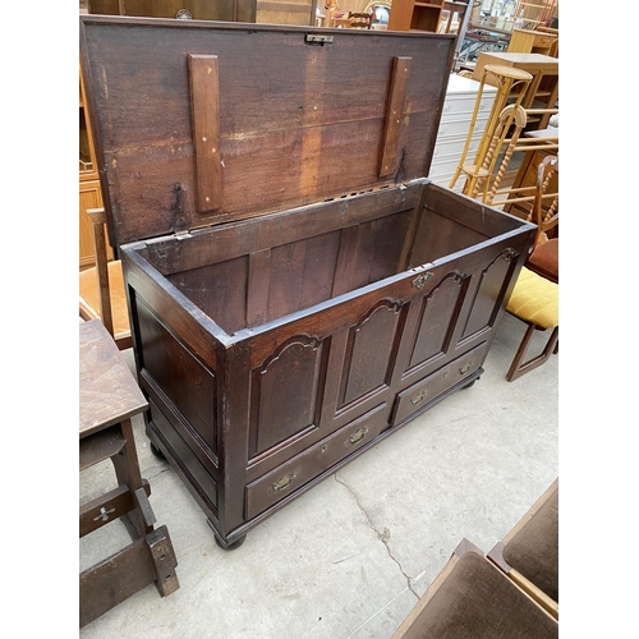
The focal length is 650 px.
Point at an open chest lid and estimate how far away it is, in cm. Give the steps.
Location: (252, 115)
Endpoints: (93, 128), (444, 97)
Apparent span = sqrt((444 - 93)**2 + (128 - 97)**2) = 352 px
Real span ~ 124.2 cm
Distance = focal length * real span / apparent span = 650 * 124.2 / 352 = 229.3 cm
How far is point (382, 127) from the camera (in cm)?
273.9
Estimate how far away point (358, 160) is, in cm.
275.1
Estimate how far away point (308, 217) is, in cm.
269.9
